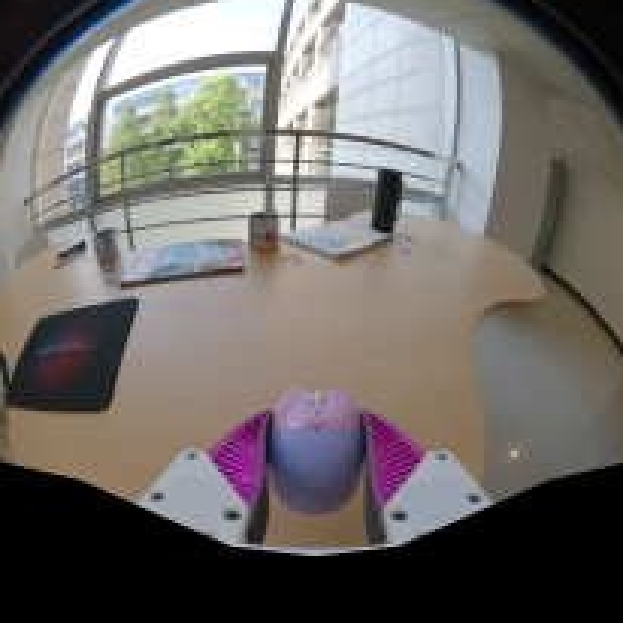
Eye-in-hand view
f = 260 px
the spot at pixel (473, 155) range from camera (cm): 155.7
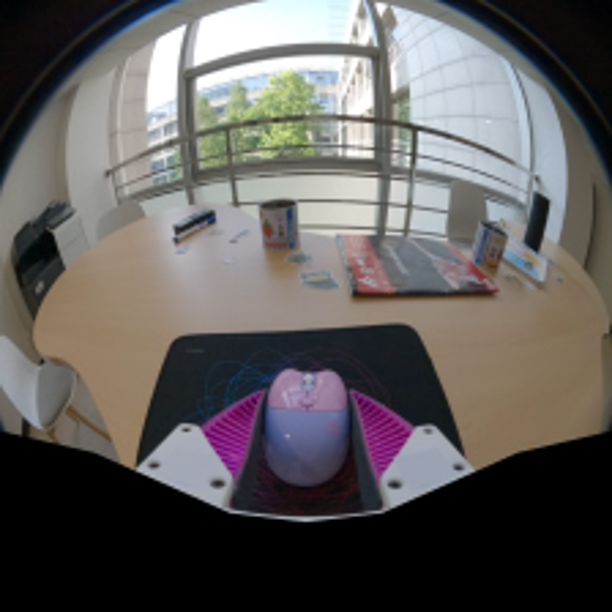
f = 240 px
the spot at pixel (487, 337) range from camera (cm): 24.9
